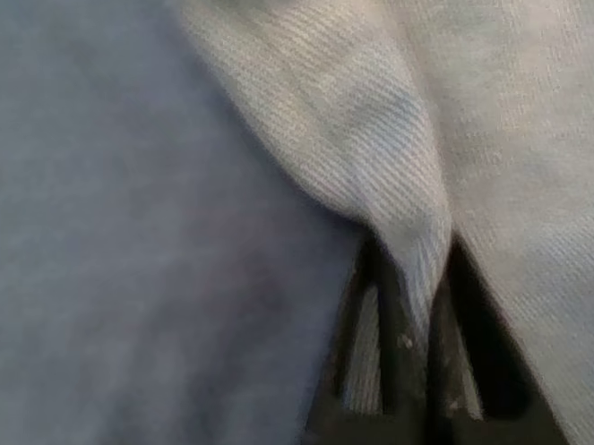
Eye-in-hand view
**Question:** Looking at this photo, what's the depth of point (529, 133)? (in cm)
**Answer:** I'd estimate 14.0 cm.

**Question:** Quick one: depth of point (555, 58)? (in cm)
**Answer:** Somewhere near 14.8 cm.

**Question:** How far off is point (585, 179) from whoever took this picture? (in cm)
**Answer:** It's roughly 13.6 cm from the lens.

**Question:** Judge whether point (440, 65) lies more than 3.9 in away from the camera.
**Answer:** Yep.

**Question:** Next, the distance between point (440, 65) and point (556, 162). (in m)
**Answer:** Around 0.038 m, point to point.

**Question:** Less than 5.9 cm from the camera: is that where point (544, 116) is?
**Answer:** Nope.

